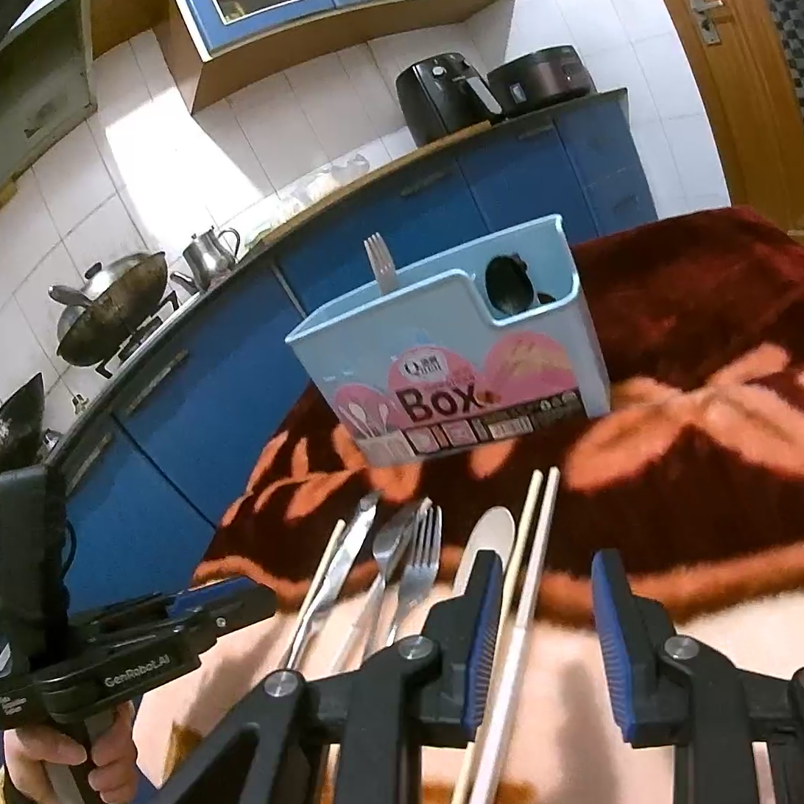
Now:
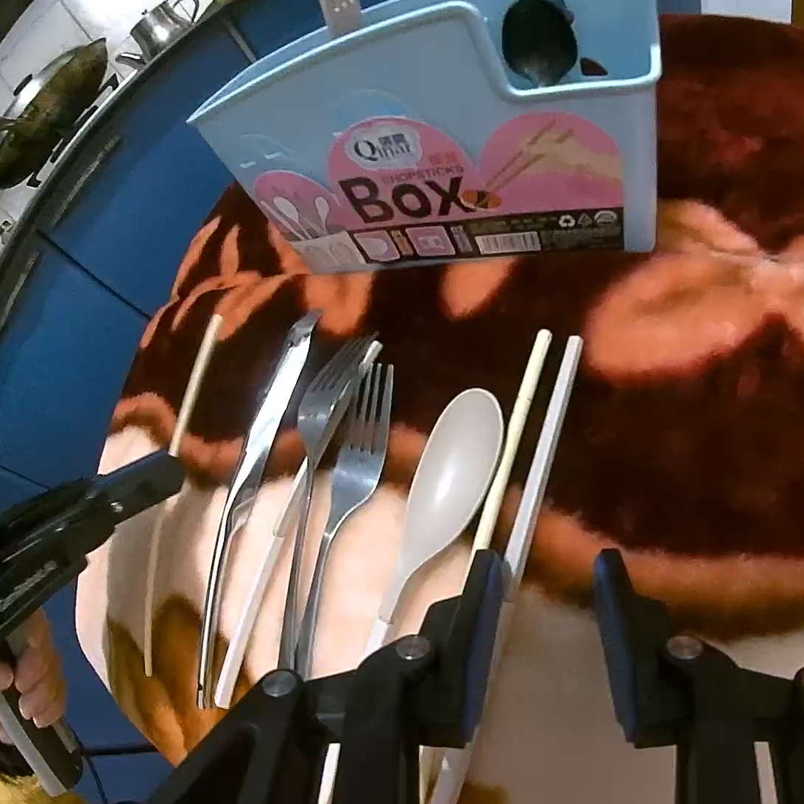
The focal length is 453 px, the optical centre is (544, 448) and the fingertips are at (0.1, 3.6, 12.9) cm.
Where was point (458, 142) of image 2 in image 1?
[469, 360]
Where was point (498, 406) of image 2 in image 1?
[510, 514]
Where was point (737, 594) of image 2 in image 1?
[687, 590]
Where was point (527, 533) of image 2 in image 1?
[534, 589]
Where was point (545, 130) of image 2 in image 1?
[519, 345]
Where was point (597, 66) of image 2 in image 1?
[547, 296]
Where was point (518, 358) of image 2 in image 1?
[523, 491]
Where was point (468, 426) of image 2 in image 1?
[491, 530]
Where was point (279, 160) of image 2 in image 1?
[353, 376]
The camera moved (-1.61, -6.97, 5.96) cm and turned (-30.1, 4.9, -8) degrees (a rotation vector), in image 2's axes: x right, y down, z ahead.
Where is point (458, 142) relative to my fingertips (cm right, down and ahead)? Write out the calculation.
Match in image 1: (469, 360)
Lens distortion: too large to triangulate
Depth ≈ 12.5 cm
Right of the camera ≈ -2.9 cm
Down from the camera ≈ -10.3 cm
From the fingertips = (right, down, depth) - fingertips = (-2.9, -10.3, 12.5) - (0.1, 3.6, 12.9) = (-3.0, -13.9, -0.4) cm
Between the fingers? no
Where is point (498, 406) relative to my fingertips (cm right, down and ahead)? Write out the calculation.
Match in image 1: (510, 514)
Lens distortion: small
Corrected for the turn = (510, 514) rotated by (30.1, -4.9, 8) degrees = (474, 258)
Parallax in y = 258 - 406 = -148 px
Pixels from centre = 258 - 448 = -190 px
Depth = (focal length * move down - pixels from centre * move ahead) / parallax = (453 * (-6.97) - (-190) * 5.96) / (-148) = (-3157.41 - (-1132.4)) / (-148) = -2025.01 / (-148) = 13.7 cm
Right of the camera = (x - centre x) * depth / focal length = (498 - 544) * 13.7 / 453 = -1.4 cm
Down from the camera = (y - centre y) * depth / focal length = (406 - 448) * 13.7 / 453 = -1.3 cm
From the fingertips = (right, down, depth) - fingertips = (-1.4, -1.3, 13.7) - (0.1, 3.6, 12.9) = (-1.5, -4.9, 0.8) cm
Between the fingers? no
